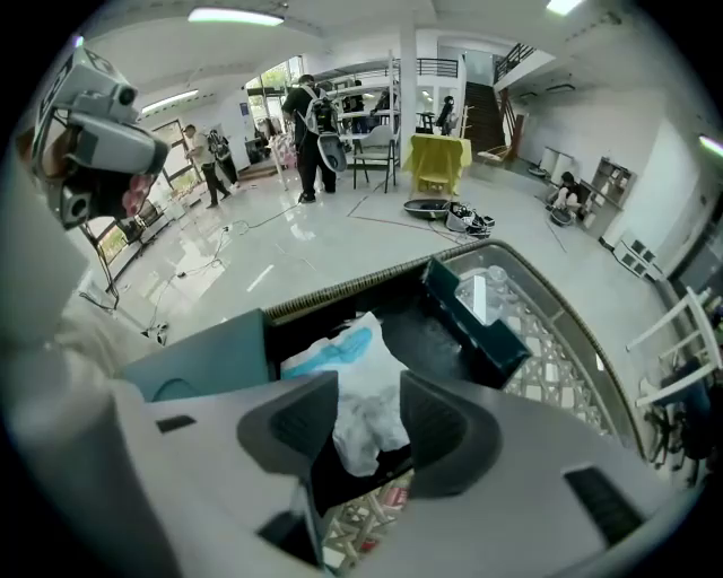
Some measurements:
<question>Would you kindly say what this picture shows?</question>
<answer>It shows a fisheye view of a gripper handling a crumpled white and blue item above a dark container, with a large, bright room and several people in the background.</answer>
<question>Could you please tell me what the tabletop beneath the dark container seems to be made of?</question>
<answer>It seems to be made of clear glass over a woven base.</answer>
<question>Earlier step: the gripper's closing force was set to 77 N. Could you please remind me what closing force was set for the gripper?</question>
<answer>77 N</answer>
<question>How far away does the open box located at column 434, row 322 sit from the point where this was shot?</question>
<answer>19cm</answer>
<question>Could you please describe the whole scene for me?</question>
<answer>A gripper with two dark fingers is holding a crumpled white and light blue item over a dark teal container on a glass-topped woven table. Behind it is a bright room with a shiny pale floor, where several people are standing or crouching. There are also chairs, shelving, cables on the floor and a staircase at the back.</answer>
